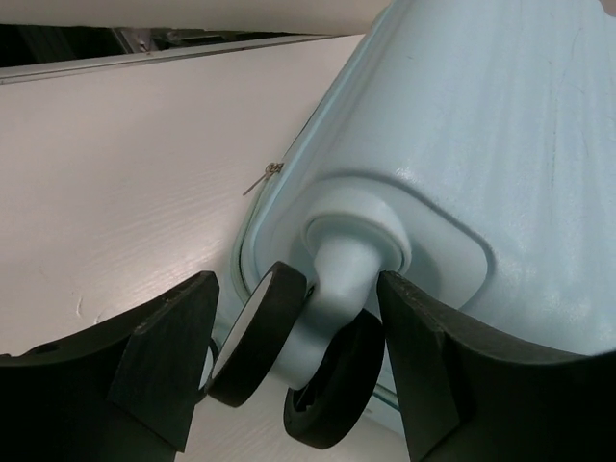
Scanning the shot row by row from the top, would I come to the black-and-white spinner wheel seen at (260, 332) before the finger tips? No.
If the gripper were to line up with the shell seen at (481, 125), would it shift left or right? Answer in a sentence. The lateral correction needed for the shell seen at (481, 125) is to the right.
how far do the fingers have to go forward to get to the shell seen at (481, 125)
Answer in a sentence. For the fingertips to be even with the shell seen at (481, 125), the arm must advance 6.7 centimetres.
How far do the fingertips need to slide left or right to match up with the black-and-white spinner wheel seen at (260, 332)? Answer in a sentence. I need to move sideways to line up with the black-and-white spinner wheel seen at (260, 332), and the move is 1.1 centimetres to the left.
